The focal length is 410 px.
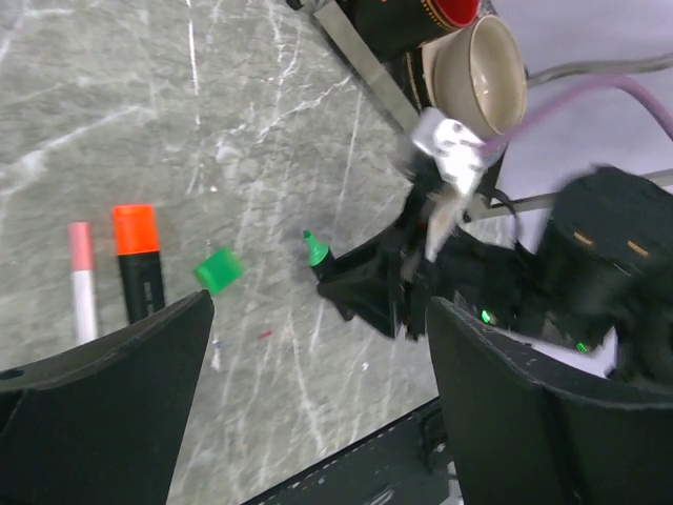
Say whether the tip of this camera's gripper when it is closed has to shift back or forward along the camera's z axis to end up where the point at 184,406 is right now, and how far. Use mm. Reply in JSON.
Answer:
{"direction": "back", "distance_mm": 25}

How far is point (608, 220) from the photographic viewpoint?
0.189 m

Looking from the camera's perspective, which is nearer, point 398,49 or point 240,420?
point 240,420

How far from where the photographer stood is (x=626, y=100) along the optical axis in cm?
65.7

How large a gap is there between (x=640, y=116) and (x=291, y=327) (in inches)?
25.75

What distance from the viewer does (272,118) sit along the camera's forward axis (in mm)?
383

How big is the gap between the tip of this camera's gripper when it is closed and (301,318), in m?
0.244

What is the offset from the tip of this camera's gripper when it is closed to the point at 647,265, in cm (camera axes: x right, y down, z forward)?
(14.5, -1.3, 3.2)

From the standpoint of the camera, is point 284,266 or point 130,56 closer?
point 130,56

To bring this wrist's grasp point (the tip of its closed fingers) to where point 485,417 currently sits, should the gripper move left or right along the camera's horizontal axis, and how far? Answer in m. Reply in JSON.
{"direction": "right", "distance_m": 0.039}

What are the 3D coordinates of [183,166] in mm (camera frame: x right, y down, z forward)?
(-117, -68, 317)

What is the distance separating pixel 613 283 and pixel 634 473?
6.84 inches

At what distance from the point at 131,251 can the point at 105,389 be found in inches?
8.23

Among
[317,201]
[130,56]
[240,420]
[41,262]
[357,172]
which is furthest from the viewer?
[357,172]

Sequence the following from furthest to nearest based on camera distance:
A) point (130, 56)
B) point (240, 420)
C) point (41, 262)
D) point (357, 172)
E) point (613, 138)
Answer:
1. point (613, 138)
2. point (357, 172)
3. point (240, 420)
4. point (130, 56)
5. point (41, 262)

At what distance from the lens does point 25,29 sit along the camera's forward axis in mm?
251

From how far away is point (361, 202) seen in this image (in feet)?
1.524

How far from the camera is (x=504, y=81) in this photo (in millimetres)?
556

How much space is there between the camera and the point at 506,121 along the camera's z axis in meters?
0.546

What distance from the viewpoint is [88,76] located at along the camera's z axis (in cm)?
27.4

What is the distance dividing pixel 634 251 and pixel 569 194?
3.9 cm

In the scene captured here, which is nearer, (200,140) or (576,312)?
(576,312)

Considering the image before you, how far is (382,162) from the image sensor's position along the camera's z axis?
0.498 meters

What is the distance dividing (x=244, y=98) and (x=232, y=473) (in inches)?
12.39

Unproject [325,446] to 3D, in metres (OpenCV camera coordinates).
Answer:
(-0.009, 0.185, 0.396)

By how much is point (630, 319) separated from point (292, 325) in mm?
256

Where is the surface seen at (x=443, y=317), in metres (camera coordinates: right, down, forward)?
(0.033, 0.019, 0.125)
